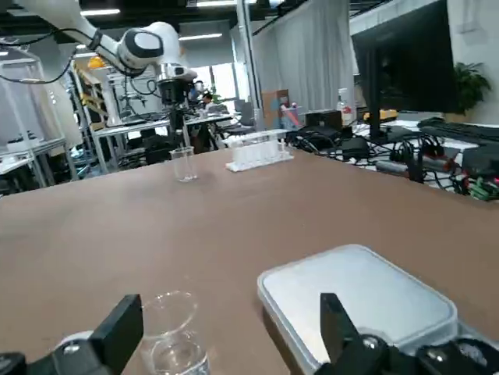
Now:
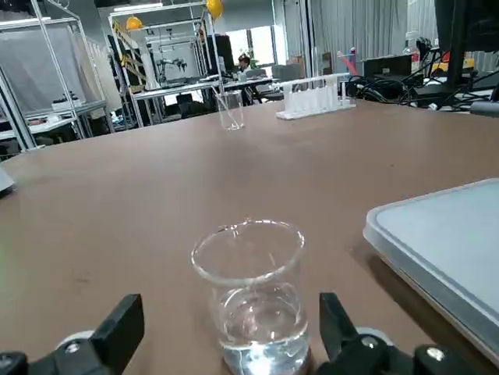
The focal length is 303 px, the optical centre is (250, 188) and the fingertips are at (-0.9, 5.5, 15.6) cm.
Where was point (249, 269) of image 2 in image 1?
[167, 326]
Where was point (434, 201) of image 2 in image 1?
[306, 265]
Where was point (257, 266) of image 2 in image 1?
[172, 323]
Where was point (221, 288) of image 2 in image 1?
[149, 341]
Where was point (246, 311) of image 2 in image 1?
[169, 353]
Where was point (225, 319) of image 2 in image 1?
[153, 361]
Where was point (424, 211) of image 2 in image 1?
[297, 274]
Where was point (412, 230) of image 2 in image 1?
[283, 291]
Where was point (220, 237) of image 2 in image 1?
[152, 305]
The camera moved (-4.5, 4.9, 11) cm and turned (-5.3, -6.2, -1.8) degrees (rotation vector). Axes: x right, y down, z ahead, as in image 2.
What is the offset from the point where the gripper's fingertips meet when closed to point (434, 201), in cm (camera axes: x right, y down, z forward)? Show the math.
Same point in image 1: (306, 265)
Lens distortion: small
Without the rotation = (306, 265) rotated by (5.3, 6.2, 1.8) degrees = (337, 240)
Parallax in x = 337 - 434 = -97 px
Pixels from centre = 337 - 250 = 87 px
Depth = (focal length * move right - pixels from centre * move ahead) / parallax = (303 * (-4.5) - 87 * 11) / (-97) = (-1363.5 - 957) / (-97) = -2320.5 / (-97) = 23.9 cm
Right of the camera: about 14.7 cm
Down from the camera: about 1.0 cm
From the fingertips = (right, down, depth) - fingertips = (14.7, 1.0, 23.9) - (-0.9, 5.5, 15.6) = (15.6, -4.5, 8.3) cm
Between the fingers? no
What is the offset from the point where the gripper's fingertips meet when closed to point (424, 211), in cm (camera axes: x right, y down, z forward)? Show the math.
Same point in image 1: (297, 274)
Lens distortion: small
Without the rotation = (297, 274) rotated by (5.3, 6.2, 1.8) degrees = (328, 248)
Parallax in x = 328 - 424 = -96 px
Pixels from centre = 328 - 250 = 78 px
Depth = (focal length * move right - pixels from centre * move ahead) / parallax = (303 * (-4.5) - 78 * 11) / (-96) = (-1363.5 - 858) / (-96) = -2221.5 / (-96) = 23.1 cm
Right of the camera = (x - centre x) * depth / focal length = (424 - 250) * 23.1 / 303 = 13.3 cm
Down from the camera = (y - centre y) * depth / focal length = (211 - 188) * 23.1 / 303 = 1.8 cm
From the fingertips = (right, down, depth) - fingertips = (13.3, 1.8, 23.1) - (-0.9, 5.5, 15.6) = (14.2, -3.7, 7.5) cm
Between the fingers? no
